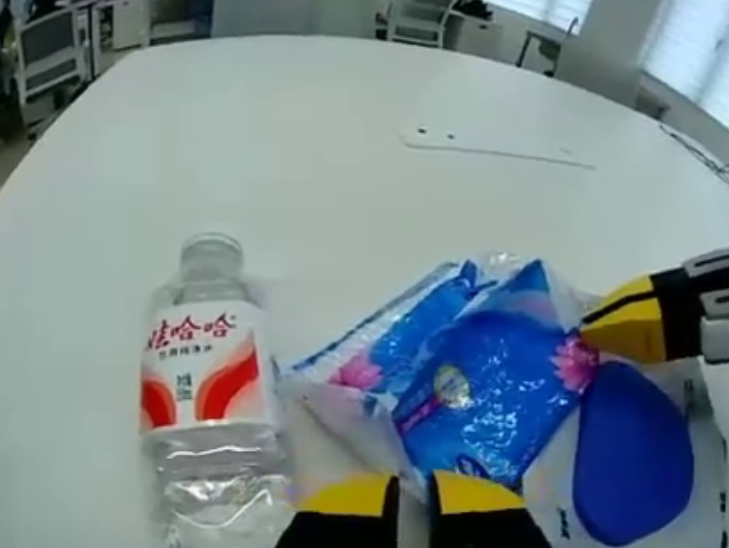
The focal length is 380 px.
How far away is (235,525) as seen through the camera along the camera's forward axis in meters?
0.09

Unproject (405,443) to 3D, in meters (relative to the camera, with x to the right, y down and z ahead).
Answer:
(0.014, 0.061, 0.126)

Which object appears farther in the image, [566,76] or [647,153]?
[566,76]

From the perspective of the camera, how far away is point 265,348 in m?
0.13

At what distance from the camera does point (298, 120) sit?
0.38 m

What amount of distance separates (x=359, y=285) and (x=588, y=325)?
5.16 inches

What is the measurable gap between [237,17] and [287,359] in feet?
3.14

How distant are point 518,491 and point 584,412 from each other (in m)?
0.06

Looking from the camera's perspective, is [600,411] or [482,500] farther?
[600,411]

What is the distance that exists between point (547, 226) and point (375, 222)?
157 millimetres

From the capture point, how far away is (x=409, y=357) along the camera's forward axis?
0.16 m

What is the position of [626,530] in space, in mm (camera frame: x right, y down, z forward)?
(108, 108, 102)

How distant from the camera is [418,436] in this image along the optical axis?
5.09 inches

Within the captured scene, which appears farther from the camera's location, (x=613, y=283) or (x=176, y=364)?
(x=613, y=283)

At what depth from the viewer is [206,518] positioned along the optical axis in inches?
3.47

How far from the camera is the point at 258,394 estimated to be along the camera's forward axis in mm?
111

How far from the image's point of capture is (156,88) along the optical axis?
439 millimetres

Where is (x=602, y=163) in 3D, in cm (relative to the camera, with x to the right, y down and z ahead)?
(35.0, -17.6, 47.0)

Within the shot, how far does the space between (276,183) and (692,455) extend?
0.33 m

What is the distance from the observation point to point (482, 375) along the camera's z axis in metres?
0.16

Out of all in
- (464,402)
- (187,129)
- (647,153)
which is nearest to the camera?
(464,402)

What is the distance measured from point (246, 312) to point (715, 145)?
2706 millimetres

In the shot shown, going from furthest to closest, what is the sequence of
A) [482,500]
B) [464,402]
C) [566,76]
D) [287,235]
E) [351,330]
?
[566,76] → [287,235] → [351,330] → [464,402] → [482,500]
